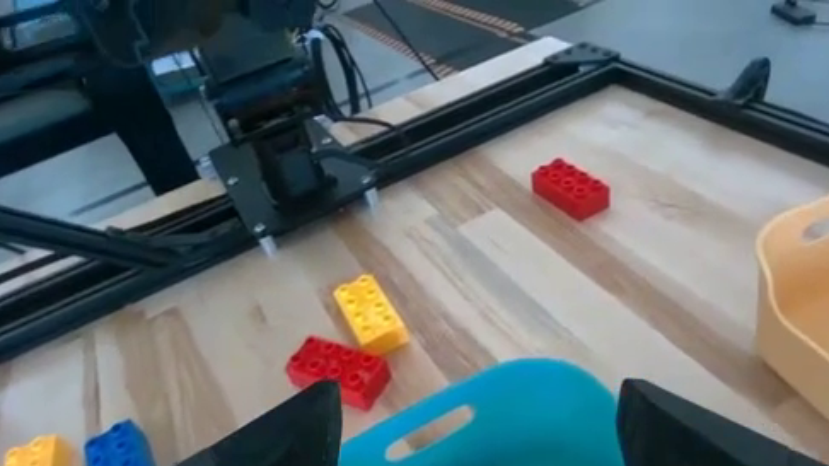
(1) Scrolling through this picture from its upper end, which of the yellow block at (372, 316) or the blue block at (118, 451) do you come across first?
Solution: the yellow block
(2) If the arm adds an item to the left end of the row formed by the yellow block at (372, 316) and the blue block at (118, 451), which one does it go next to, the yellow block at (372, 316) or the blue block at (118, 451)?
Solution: the blue block
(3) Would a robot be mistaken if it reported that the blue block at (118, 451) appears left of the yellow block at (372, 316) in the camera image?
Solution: no
